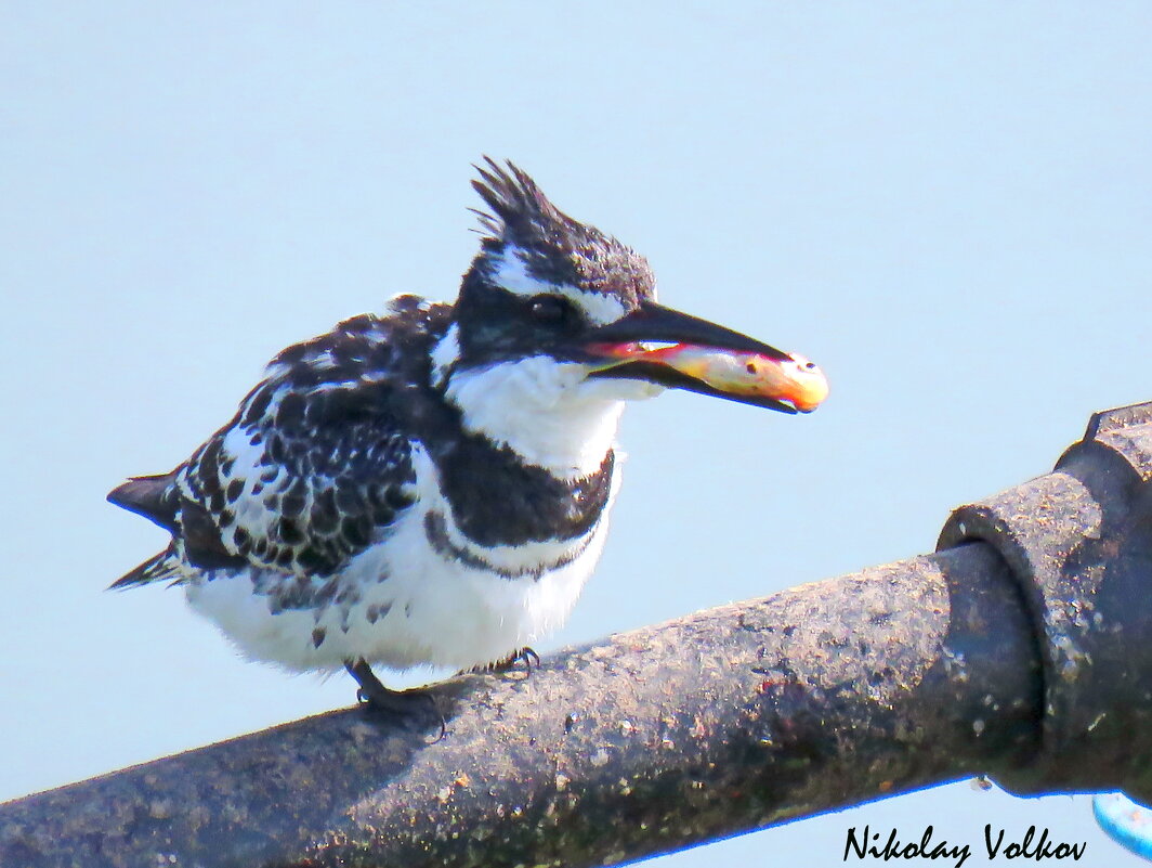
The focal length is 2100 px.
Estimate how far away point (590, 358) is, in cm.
50.3
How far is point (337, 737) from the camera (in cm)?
48.5
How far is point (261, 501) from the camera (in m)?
0.551
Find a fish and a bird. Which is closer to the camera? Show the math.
Fish: at (730, 374), depth ~ 47.4 cm
Bird: at (431, 456), depth ~ 52.8 cm
Compare the depths: 47.4 < 52.8
Answer: fish
